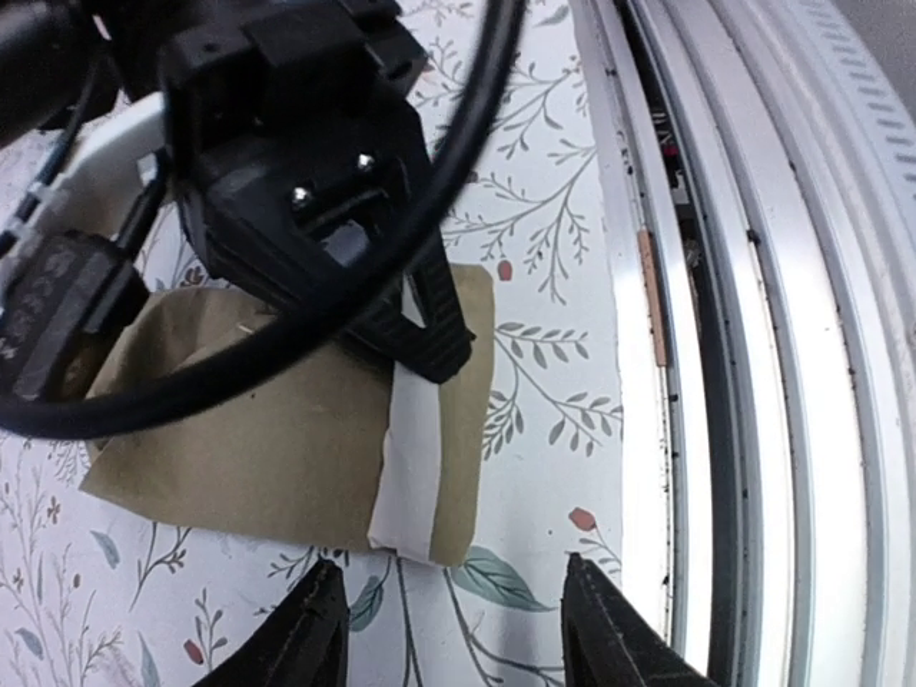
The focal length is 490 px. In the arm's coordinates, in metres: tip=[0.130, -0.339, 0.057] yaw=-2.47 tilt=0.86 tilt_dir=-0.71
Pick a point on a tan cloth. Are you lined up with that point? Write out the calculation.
Tan cloth: at (278, 464)
Going straight down, the gripper lands at: (490, 567)
Gap right in the picture: about -0.071 m
Gap up in the picture: about 0.031 m
Picture right, in the arm's axes = (cos(yaw), sin(yaw)) = (cos(-2.47), sin(-2.47)) = (-0.783, -0.622)
Picture up, in the arm's axes = (-sin(yaw), cos(yaw)) = (0.622, -0.783)
Move = gap right * picture right + gap up * picture up = -0.071 * (-0.783, -0.622) + 0.031 * (0.622, -0.783) = (0.075, 0.020) m
Goal = tip + move = (0.130, -0.339) + (0.075, 0.020) = (0.205, -0.319) m
Length of the move = sqrt(0.075^2 + 0.020^2) = 0.078 m
Lined up (within 0.02 m)? 0.078 >= 0.02, so no
